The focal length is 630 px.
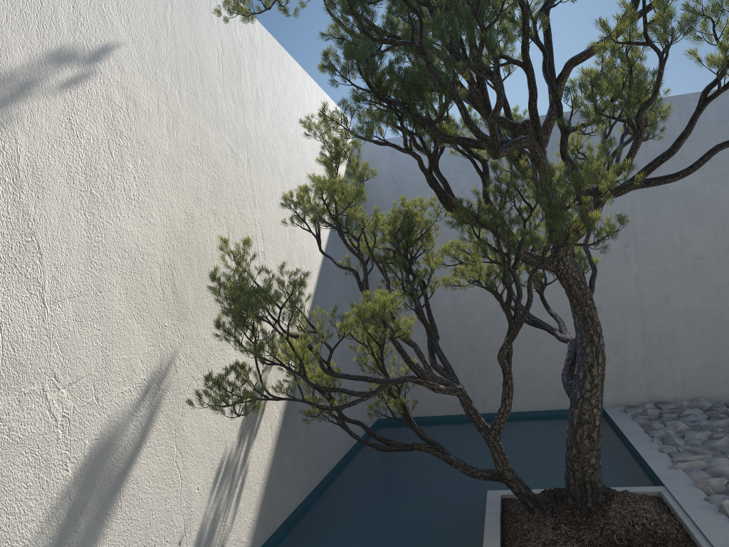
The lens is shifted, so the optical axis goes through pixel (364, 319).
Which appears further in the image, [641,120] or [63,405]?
[641,120]

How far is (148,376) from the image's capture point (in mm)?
2389

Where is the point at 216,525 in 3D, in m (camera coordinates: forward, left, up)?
(2.82, 0.66, -0.92)

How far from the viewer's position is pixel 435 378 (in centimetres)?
316

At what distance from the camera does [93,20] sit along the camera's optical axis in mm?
2242

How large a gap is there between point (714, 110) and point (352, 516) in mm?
4704

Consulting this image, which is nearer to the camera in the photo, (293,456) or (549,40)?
(549,40)

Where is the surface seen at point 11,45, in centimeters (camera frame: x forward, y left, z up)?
(184, 103, 80)

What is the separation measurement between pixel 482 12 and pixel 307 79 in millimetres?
2845

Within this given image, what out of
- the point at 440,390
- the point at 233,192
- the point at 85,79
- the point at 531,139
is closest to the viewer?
the point at 85,79

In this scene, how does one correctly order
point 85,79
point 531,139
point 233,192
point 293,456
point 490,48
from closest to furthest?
point 490,48 < point 85,79 < point 531,139 < point 233,192 < point 293,456

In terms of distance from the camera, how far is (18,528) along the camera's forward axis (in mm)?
1712

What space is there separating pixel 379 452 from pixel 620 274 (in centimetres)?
275

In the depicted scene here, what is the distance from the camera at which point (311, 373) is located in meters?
3.36

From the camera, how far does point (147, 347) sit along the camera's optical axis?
240 cm

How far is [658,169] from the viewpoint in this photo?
18.6 ft

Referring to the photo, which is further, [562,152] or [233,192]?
[233,192]

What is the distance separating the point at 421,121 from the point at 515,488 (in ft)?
6.04

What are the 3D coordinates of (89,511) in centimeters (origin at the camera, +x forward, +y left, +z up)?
(200, 87, -61)

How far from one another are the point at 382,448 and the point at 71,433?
1786mm

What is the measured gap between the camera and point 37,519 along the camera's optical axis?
1.78 meters

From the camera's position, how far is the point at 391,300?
103 inches

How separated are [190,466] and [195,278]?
0.82 metres
